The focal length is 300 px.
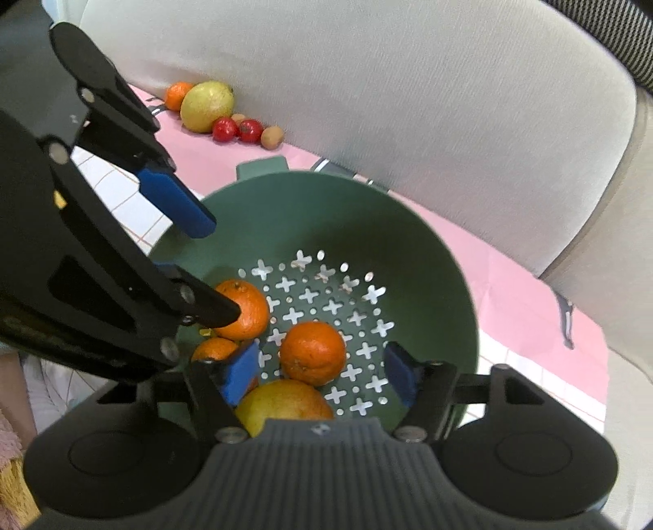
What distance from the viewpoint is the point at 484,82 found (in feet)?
0.600

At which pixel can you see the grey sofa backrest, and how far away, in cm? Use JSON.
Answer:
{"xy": [388, 82], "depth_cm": 21.8}

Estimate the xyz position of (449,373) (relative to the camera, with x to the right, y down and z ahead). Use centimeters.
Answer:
(3.7, 3.0, 8.7)

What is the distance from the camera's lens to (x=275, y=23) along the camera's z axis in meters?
0.215

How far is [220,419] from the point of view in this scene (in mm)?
62

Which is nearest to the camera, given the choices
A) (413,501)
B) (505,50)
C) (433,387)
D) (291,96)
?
(413,501)

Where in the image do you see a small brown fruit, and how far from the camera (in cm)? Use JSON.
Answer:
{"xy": [272, 138], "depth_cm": 28.6}

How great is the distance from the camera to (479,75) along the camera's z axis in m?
0.181

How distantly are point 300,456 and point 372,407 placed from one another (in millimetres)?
151

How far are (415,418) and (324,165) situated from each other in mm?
261

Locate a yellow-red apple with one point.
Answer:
(282, 402)

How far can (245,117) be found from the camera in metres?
0.300

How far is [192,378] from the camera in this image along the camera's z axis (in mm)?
79

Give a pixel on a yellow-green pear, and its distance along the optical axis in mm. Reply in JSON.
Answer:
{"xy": [207, 106], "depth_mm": 275}

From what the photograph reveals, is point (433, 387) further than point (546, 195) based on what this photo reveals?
No

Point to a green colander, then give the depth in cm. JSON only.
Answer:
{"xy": [433, 261], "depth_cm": 16.8}

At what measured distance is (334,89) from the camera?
0.794ft

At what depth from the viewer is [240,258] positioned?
0.686ft

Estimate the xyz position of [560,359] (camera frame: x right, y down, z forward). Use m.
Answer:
(0.198, 0.071, 0.199)

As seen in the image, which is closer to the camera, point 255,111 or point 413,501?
point 413,501

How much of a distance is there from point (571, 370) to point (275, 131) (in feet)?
1.200

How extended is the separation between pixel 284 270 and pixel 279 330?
0.146 feet
